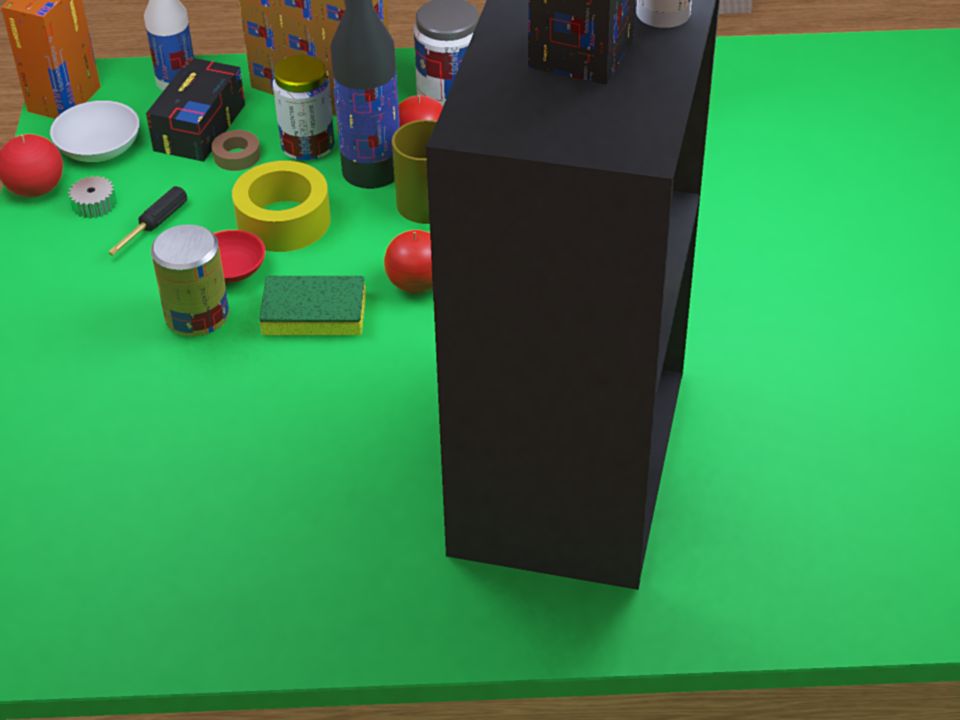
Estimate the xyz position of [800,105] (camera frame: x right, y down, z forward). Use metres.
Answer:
(0.418, -0.332, 2.202)

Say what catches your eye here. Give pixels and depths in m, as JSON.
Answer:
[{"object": "gear", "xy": [92, 197], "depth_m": 2.056}, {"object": "box", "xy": [51, 54], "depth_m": 2.126}]

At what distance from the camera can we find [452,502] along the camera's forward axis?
1.622 meters

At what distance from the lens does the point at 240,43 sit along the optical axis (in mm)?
3934

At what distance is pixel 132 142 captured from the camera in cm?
213.4

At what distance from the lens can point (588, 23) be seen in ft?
4.402

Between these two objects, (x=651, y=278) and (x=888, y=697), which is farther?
(x=888, y=697)

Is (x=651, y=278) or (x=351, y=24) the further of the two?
(x=351, y=24)

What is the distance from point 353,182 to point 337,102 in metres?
0.114

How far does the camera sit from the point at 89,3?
4.064m

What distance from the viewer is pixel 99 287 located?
197.5cm

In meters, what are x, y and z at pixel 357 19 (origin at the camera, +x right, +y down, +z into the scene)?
(-0.141, -0.392, 1.944)

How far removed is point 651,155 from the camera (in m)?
1.310

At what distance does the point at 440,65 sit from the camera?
2136 millimetres

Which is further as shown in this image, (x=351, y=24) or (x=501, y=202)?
(x=351, y=24)

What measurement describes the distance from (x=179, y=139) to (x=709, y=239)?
674mm

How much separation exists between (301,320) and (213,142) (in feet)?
1.185

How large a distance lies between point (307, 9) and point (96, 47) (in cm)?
197.4
